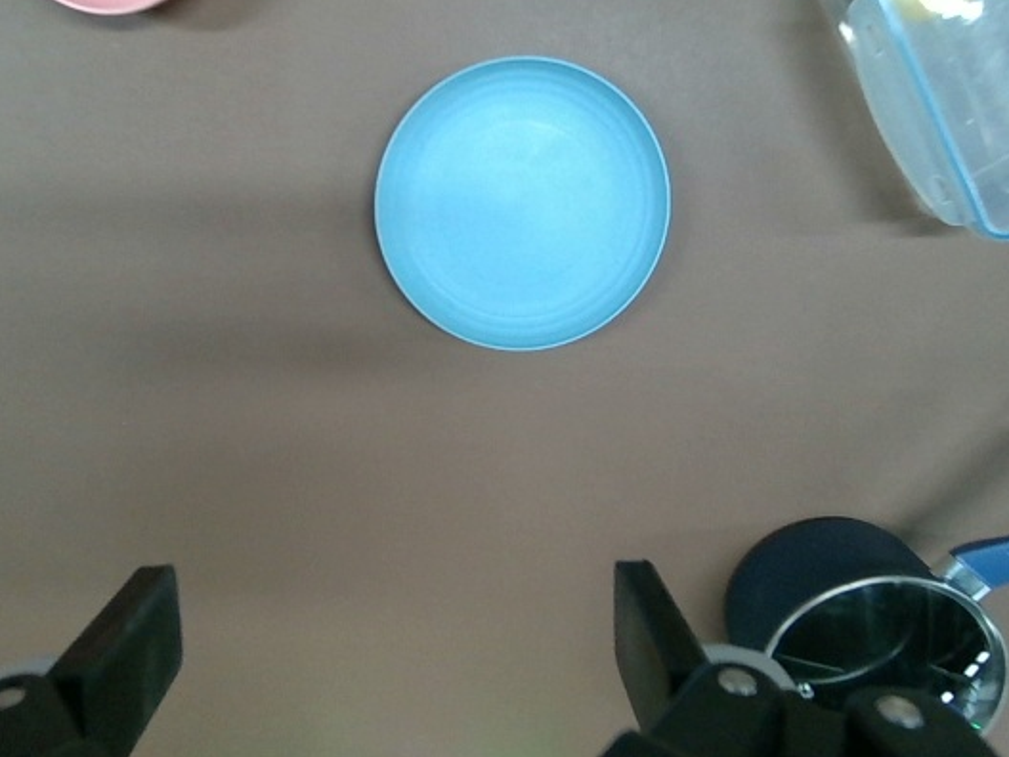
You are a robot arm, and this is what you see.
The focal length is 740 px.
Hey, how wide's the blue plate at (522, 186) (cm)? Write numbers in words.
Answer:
twenty centimetres
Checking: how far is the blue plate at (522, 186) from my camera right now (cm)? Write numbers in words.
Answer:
fifty-two centimetres
